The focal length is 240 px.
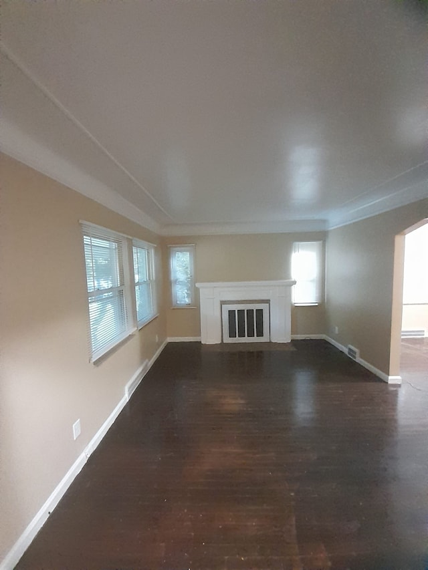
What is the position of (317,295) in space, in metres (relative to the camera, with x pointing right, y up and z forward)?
(2.14, -0.22, 4.93)

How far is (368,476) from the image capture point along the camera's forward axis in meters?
1.75

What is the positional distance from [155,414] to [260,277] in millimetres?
3227

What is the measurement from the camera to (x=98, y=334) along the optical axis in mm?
2346

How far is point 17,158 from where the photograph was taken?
54.2 inches

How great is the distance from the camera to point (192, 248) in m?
4.95

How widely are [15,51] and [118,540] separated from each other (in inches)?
94.1

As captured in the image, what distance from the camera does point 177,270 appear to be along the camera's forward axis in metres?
5.05

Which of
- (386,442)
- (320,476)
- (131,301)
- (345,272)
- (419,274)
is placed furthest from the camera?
(419,274)

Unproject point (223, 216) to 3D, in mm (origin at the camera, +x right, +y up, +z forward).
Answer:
(165, 1160, 4062)

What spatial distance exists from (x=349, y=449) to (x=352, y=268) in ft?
8.81

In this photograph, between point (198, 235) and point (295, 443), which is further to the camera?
point (198, 235)

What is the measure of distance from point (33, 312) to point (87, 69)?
50.9 inches

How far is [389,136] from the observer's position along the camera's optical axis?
1.58m

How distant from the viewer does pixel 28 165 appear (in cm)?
146

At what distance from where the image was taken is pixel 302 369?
3.56m

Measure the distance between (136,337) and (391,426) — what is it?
2.95 m

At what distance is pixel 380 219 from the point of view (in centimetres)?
314

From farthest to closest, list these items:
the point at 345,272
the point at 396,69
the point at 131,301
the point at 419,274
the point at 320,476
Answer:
the point at 419,274
the point at 345,272
the point at 131,301
the point at 320,476
the point at 396,69

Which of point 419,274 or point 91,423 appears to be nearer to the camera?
point 91,423

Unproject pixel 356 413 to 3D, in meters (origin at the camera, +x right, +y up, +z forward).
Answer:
(1.47, -1.33, 2.46)

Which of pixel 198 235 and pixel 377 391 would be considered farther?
pixel 198 235

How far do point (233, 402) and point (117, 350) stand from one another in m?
1.43
